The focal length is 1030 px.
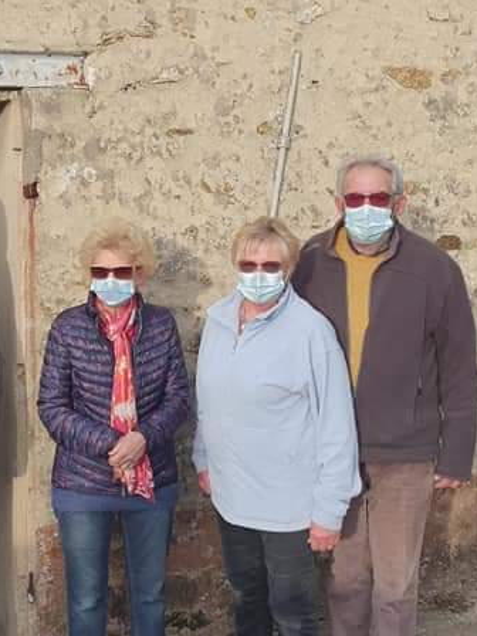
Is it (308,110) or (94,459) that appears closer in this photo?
(94,459)

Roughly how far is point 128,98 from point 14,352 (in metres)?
1.08

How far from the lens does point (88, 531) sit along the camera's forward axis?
3511 mm

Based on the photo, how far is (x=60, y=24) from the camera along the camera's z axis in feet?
12.4

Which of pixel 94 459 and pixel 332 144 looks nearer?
pixel 94 459

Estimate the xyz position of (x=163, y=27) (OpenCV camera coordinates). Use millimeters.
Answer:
(-291, -1139, 3965)

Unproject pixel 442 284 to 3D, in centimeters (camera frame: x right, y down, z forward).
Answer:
(69, -12, 356)

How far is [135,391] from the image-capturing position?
11.4 ft

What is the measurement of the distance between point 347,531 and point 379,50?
202cm

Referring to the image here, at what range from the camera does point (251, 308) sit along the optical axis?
11.2ft

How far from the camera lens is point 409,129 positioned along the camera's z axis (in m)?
4.50

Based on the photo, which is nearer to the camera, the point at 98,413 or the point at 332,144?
the point at 98,413

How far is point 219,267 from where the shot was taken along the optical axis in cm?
422

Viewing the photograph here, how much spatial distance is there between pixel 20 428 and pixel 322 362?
1.28 metres

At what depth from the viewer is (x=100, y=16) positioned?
3841mm

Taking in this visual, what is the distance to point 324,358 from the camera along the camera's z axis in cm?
333

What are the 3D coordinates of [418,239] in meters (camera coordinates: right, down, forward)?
(0.62, -0.27, 3.61)

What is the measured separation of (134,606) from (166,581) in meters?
0.59

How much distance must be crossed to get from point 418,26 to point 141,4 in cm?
127

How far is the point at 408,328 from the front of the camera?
3515mm

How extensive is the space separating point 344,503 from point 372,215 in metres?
0.95
